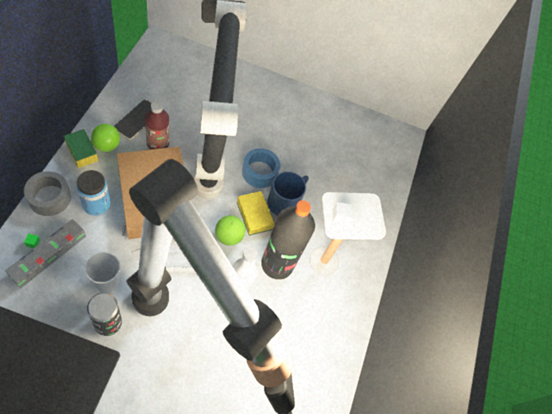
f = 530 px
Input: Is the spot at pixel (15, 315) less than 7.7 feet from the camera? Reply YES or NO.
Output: YES
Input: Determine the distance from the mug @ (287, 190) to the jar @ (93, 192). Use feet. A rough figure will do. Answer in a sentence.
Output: The direct distance between the mug @ (287, 190) and the jar @ (93, 192) works out to 2 feet.
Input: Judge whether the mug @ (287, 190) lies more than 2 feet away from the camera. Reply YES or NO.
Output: YES
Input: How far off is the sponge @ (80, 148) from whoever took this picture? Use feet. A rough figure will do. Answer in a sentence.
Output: The sponge @ (80, 148) appears at a camera distance of 5 feet.
